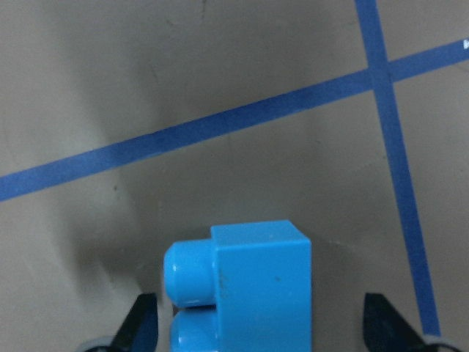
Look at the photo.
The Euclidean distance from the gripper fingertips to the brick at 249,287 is 32 mm.
